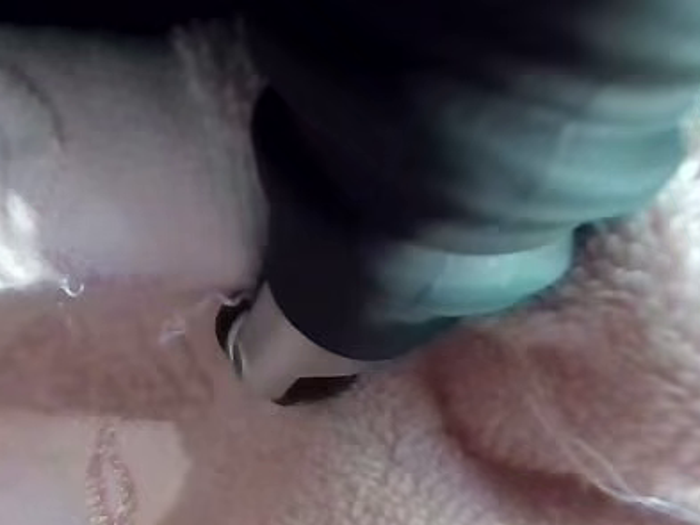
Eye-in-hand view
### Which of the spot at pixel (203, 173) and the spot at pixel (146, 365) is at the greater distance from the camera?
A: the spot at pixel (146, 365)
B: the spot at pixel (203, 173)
A: the spot at pixel (146, 365)

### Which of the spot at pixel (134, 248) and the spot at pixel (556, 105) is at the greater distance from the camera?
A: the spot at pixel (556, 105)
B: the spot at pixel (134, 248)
B: the spot at pixel (134, 248)

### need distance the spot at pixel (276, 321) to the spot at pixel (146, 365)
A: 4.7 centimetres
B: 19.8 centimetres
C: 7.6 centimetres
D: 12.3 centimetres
A: 4.7 centimetres

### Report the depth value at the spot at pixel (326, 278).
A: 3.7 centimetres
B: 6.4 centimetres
B: 6.4 centimetres

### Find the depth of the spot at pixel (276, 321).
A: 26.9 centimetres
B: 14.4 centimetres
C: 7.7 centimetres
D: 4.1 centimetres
C: 7.7 centimetres

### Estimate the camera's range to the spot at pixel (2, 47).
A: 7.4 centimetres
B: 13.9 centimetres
A: 7.4 centimetres

